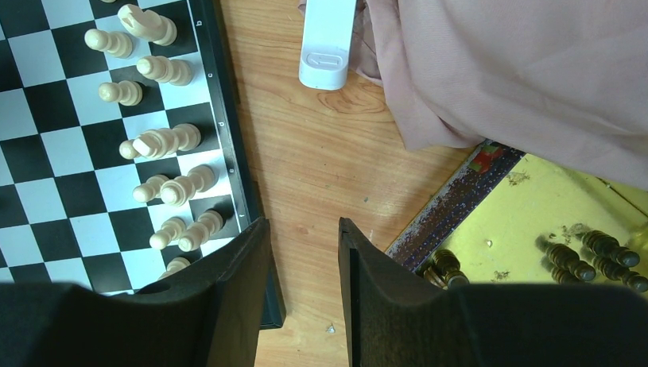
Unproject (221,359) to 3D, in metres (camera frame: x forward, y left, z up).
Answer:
(0.073, 0.022, -0.038)

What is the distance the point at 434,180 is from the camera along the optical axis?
0.790 ft

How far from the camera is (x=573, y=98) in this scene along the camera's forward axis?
0.414ft

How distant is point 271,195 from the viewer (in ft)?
0.822

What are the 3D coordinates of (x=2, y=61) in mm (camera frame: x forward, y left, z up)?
(223, 216, 82)

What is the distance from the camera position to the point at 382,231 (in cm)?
25.2

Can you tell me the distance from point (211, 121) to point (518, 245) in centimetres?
23.0

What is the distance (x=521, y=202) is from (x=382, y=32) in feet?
0.490

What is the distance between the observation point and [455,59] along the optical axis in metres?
0.165

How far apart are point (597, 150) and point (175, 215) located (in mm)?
245

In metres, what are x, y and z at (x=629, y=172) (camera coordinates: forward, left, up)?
(0.146, -0.129, 0.005)

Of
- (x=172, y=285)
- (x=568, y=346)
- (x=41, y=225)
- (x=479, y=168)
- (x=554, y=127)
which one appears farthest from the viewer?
(x=41, y=225)

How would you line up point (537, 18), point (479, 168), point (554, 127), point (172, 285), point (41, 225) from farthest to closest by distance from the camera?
point (41, 225)
point (479, 168)
point (554, 127)
point (537, 18)
point (172, 285)

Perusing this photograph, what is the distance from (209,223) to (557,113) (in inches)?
7.83

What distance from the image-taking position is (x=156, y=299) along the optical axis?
59mm

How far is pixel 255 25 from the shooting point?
0.735 feet

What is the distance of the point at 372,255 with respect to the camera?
3.90 inches

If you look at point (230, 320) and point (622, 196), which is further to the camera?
point (622, 196)

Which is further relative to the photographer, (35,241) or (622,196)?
(35,241)

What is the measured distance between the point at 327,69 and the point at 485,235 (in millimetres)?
160

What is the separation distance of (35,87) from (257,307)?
23.3 cm

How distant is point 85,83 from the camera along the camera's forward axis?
0.223 meters

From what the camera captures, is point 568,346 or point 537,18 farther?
point 537,18
